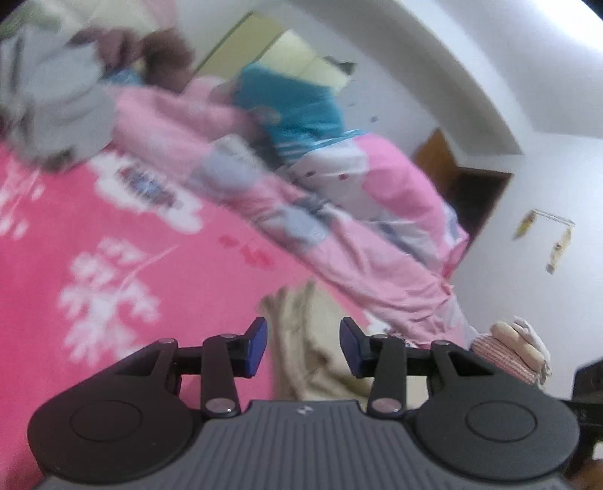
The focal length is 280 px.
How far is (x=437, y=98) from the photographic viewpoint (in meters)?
2.341

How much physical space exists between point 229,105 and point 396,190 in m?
0.582

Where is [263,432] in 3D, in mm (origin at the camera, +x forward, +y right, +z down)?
(52, -9, 37)

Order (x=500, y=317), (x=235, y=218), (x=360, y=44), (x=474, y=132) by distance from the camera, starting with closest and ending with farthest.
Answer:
(x=235, y=218)
(x=500, y=317)
(x=360, y=44)
(x=474, y=132)

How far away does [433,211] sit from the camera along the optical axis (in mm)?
843

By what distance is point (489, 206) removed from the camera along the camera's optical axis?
2.125 m

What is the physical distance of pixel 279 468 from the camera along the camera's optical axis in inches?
1.65

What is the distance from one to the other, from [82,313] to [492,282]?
89.14 inches

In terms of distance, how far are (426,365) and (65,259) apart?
0.217m

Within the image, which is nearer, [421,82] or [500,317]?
[500,317]

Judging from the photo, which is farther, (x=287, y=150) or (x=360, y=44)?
(x=360, y=44)

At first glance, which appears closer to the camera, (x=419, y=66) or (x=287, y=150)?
(x=287, y=150)

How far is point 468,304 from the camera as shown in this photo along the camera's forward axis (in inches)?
73.68

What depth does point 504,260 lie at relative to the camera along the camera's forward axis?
1.762 m

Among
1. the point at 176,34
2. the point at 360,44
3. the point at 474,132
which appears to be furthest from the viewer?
the point at 474,132

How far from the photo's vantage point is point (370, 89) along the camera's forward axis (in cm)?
230.7

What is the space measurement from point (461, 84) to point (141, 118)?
2817mm

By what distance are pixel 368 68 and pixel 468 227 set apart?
70.12 inches

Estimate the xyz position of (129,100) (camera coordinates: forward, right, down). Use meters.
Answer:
(0.432, -0.359, -0.325)

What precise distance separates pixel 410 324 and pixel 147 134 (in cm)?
74.5

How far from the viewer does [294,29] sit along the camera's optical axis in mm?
2002

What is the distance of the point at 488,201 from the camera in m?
2.160

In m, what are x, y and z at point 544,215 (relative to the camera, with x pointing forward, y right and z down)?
(1.568, 1.862, -0.330)
